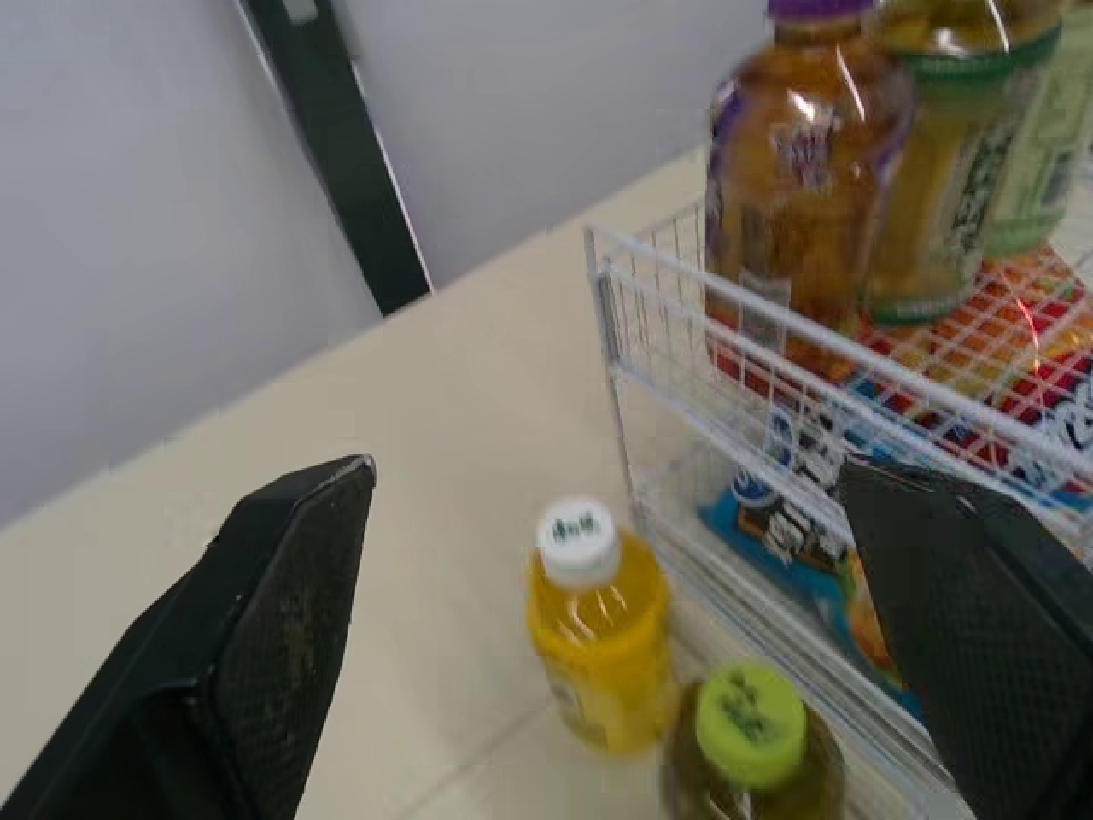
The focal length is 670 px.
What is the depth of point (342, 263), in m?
0.744
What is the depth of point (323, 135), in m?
0.630
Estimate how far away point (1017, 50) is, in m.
0.216
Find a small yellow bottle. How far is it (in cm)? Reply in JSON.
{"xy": [598, 602], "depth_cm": 25.0}
